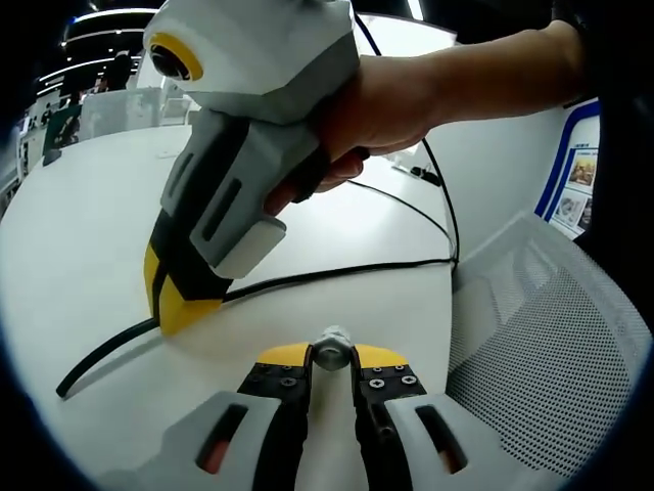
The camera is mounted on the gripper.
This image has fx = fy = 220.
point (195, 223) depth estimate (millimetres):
80
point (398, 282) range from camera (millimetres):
234
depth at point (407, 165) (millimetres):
2259
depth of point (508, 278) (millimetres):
219
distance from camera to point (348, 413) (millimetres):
101
